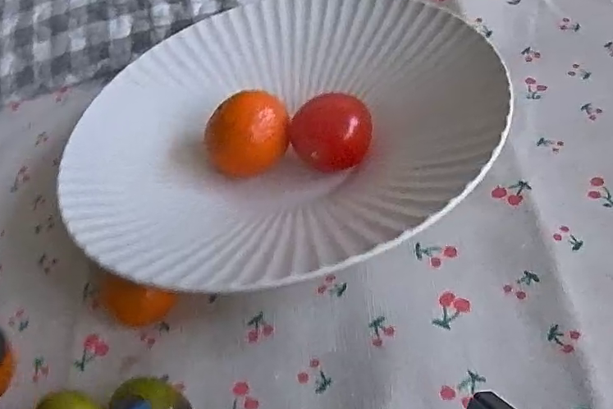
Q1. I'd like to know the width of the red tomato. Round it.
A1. 4 cm

